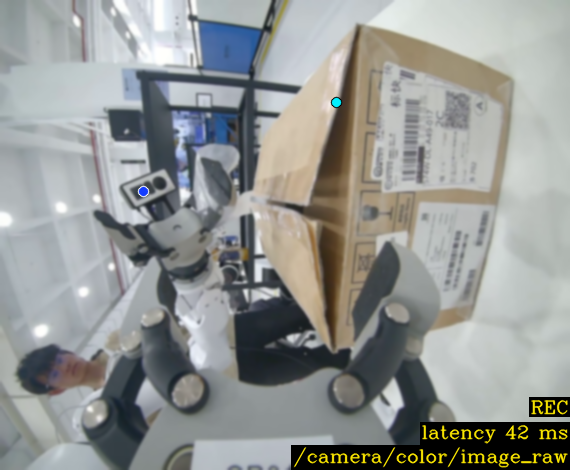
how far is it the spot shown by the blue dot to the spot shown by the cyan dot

26 cm

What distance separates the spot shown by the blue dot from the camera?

27 cm

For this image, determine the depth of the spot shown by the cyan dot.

14 cm

